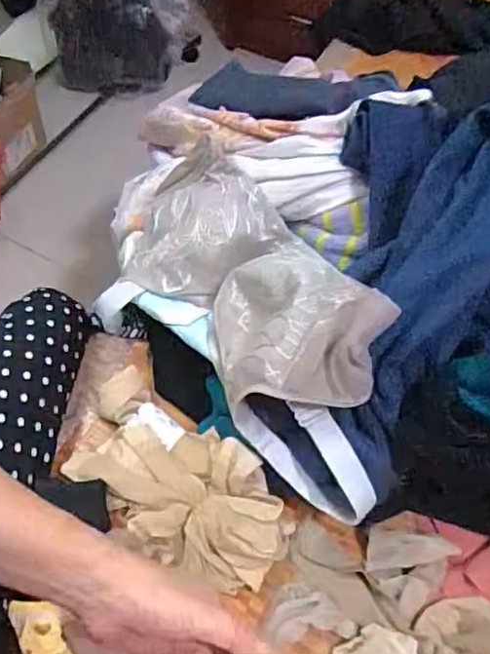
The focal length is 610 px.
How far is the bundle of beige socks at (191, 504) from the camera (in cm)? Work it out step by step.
Edges: (73, 453), (259, 590)
Actual size ≈ 22.3 cm
Size in pixels = sqrt((259 - 73)^2 + (590 - 453)^2) = 231 px
Depth = focal length * actual size / size in pixels = 610 * 22.3 / 231 = 58.9 cm
